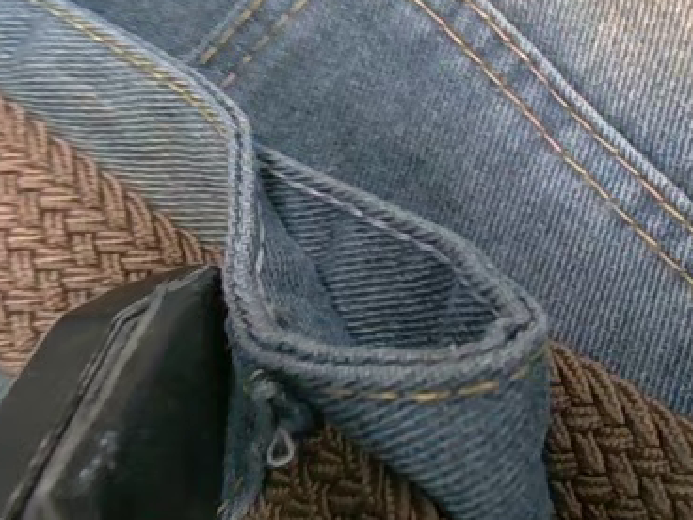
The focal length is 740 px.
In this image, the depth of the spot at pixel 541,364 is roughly 2.9in.
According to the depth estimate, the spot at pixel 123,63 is 4.2in from the camera.
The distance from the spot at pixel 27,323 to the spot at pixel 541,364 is 2.6in.
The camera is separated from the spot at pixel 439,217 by 4.2in.
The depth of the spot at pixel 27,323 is 4.0in.
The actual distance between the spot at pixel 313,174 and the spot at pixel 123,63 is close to 1.3in.
